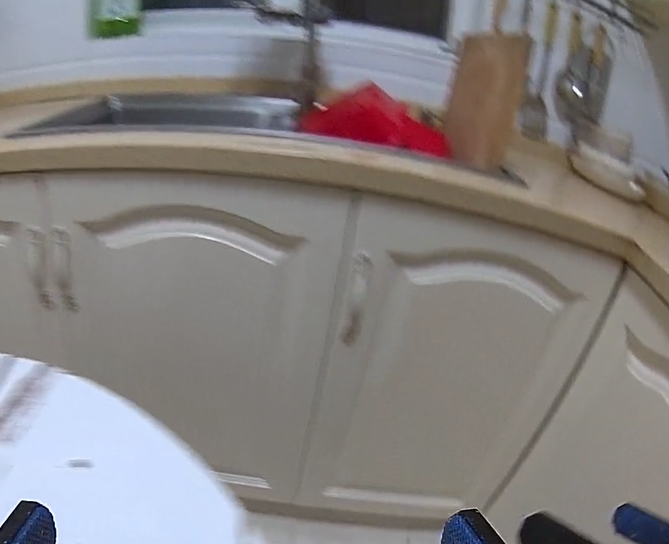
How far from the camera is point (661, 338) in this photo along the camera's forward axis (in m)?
0.56

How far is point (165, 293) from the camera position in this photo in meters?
0.67

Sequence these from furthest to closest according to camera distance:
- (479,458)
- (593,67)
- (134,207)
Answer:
(593,67), (479,458), (134,207)

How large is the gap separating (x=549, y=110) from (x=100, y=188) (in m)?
1.05

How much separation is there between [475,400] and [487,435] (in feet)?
0.30

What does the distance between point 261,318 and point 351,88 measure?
25.59 inches

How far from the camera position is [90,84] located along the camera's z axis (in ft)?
3.35

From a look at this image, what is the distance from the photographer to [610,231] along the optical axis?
62.1 cm

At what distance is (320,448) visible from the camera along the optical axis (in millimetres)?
821

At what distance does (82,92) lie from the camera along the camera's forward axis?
1.02 metres

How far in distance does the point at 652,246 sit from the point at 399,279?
40.3 cm

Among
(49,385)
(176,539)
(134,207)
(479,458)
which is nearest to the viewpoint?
(176,539)

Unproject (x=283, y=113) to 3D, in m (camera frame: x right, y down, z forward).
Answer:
(-0.093, -0.332, 0.983)

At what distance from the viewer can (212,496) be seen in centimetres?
24.3

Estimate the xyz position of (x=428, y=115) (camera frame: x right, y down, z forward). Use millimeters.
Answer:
(210, -344, 1015)

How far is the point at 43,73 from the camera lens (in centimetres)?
99.4

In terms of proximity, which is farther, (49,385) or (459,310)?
(459,310)

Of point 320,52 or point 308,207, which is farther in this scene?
point 320,52

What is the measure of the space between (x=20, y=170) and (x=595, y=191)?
97.7 centimetres

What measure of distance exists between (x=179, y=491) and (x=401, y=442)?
0.63 m

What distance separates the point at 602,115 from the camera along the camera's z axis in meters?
1.08

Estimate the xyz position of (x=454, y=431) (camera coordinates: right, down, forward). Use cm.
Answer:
(21.6, 26.5, 80.5)

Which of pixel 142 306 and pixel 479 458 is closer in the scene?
pixel 142 306
